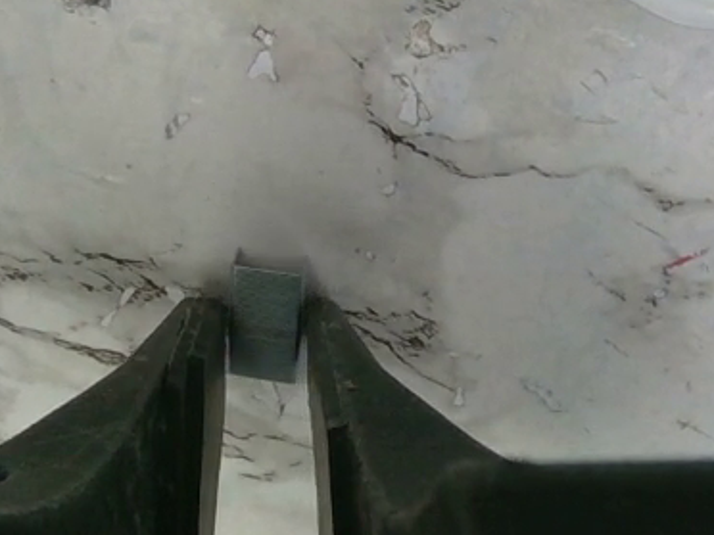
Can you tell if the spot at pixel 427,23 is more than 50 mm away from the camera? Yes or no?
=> yes
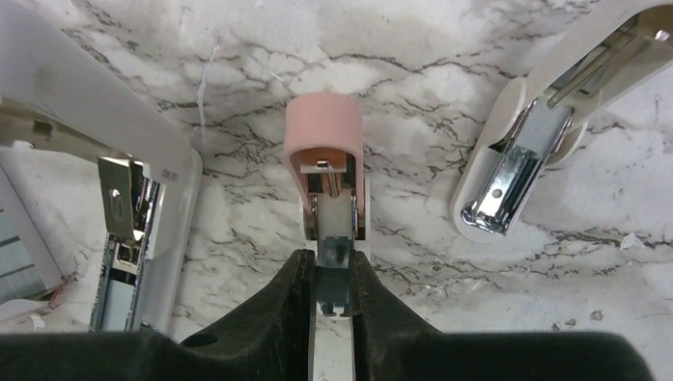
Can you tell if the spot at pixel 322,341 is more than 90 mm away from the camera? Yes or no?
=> yes
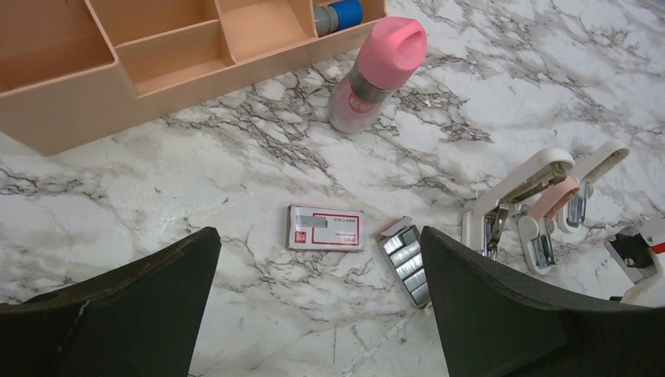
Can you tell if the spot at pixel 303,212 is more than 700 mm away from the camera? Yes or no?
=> no
